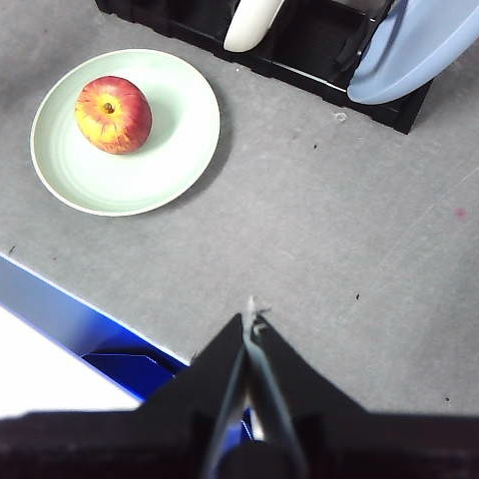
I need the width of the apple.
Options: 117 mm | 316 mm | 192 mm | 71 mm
71 mm
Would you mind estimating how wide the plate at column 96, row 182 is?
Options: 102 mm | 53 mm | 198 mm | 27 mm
198 mm
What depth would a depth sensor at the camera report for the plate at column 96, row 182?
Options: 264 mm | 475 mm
475 mm
